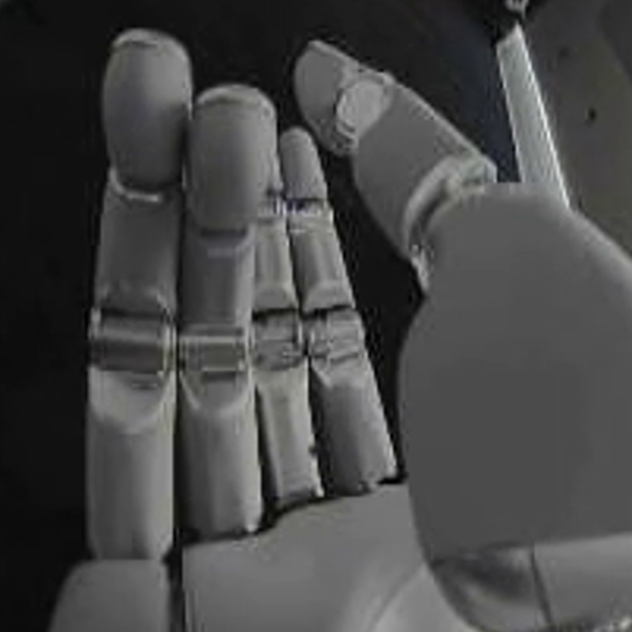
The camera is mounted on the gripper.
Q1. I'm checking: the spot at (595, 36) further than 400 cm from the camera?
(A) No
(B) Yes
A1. A

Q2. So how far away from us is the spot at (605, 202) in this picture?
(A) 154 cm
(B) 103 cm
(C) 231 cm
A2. A

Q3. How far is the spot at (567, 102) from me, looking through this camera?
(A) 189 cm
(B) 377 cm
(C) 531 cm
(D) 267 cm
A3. A

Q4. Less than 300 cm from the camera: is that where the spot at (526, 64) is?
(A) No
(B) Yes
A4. B

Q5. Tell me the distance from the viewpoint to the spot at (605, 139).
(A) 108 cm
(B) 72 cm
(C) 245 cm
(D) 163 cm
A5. D

